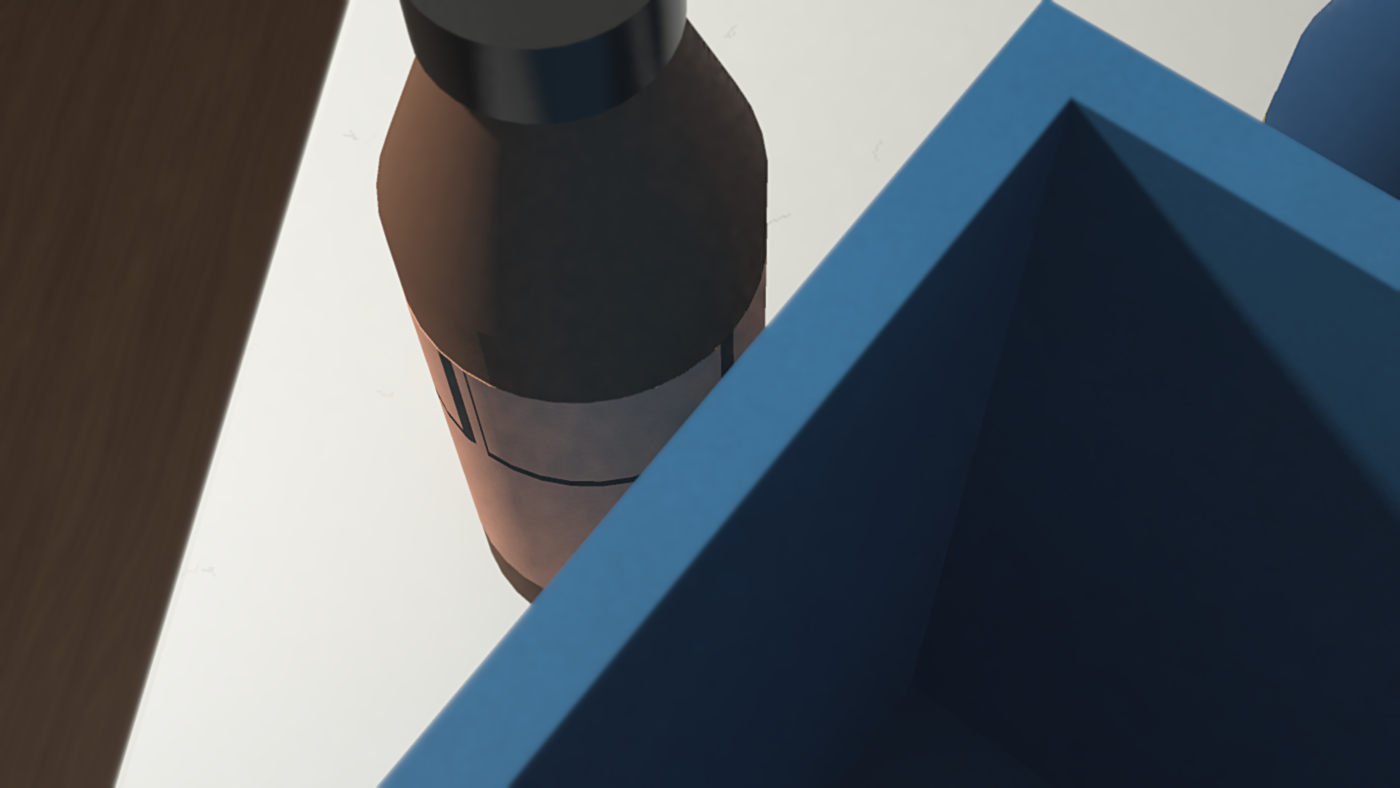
Tell me if the point at (620, 162) is nearer to the camera than 0.1 m. -> Nope
Tell me if the bottle located at (570, 248) is nearer to the camera than 0.32 m. -> Yep
Tell me if the point at (668, 290) is nearer to the camera than 0.31 m. -> Yep
Tell me if the point at (499, 525) is nearer to the camera than 0.2 m. -> Nope
